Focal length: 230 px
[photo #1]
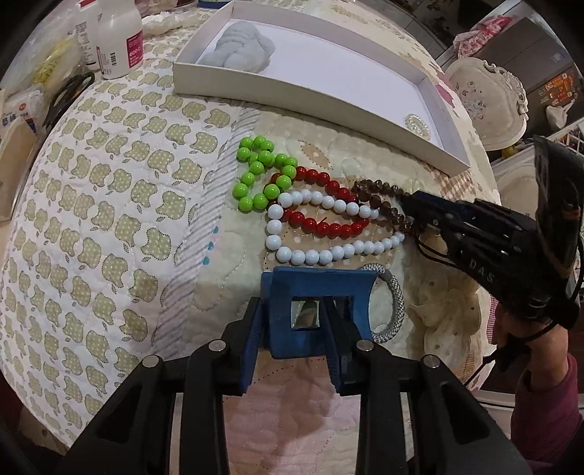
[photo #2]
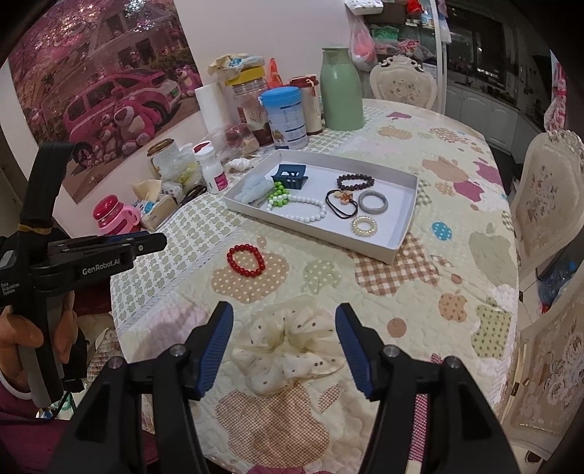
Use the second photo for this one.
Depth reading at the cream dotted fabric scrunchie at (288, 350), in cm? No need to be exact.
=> 23
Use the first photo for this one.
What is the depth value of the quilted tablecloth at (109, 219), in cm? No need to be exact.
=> 11
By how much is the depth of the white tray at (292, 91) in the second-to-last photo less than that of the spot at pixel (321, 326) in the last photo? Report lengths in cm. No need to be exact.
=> 8
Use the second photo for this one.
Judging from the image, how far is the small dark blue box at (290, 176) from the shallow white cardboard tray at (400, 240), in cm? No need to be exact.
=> 25
